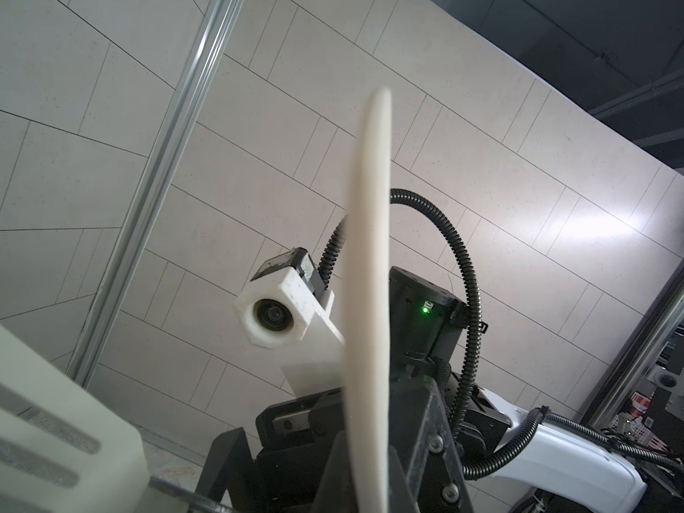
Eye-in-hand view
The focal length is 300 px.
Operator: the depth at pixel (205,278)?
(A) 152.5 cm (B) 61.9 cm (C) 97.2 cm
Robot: B
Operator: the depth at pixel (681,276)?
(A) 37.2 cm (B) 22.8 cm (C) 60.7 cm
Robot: C
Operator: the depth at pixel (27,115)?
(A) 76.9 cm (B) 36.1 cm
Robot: B
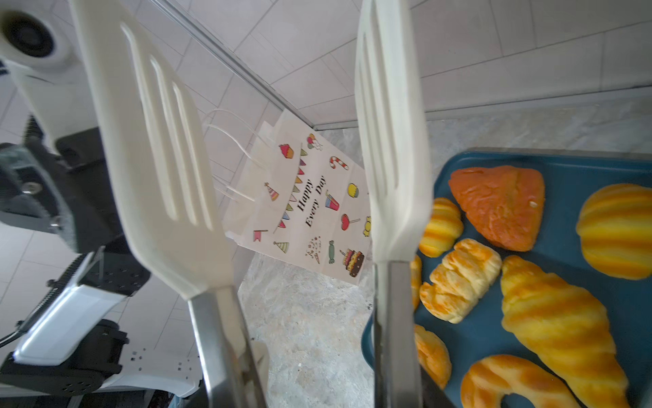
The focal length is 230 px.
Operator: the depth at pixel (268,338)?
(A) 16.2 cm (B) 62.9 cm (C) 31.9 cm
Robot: B
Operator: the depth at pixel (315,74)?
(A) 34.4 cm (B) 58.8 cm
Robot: B
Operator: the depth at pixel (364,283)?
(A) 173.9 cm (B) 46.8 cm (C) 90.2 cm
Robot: B
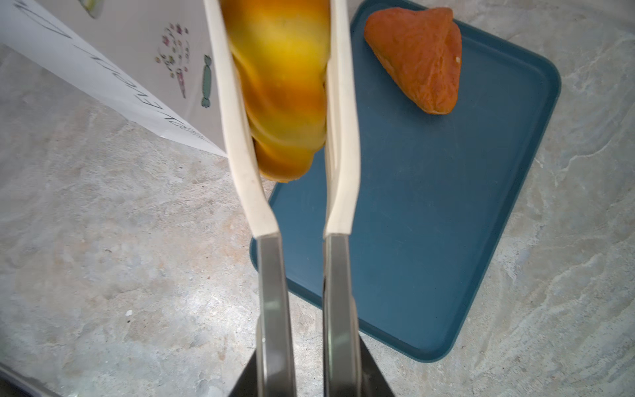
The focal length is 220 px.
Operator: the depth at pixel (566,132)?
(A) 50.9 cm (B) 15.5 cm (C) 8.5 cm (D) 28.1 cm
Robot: D
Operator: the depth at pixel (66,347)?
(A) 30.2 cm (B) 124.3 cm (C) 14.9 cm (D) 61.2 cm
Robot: A
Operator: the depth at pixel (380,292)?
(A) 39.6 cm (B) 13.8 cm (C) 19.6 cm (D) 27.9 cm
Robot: D
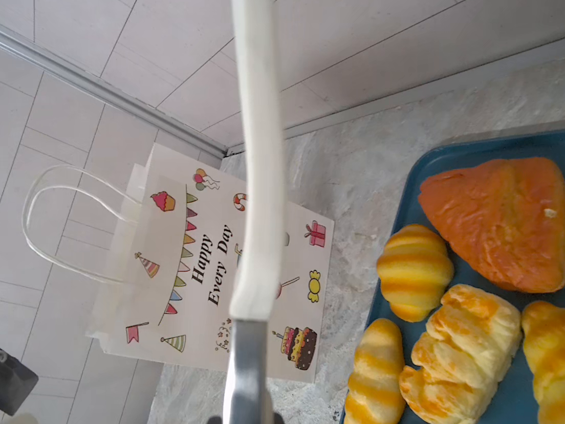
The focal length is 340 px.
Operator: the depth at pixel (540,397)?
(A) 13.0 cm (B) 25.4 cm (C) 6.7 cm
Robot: B
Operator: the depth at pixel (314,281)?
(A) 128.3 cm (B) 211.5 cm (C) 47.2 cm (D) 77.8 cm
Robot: C
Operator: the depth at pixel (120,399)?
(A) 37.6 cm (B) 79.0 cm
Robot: B
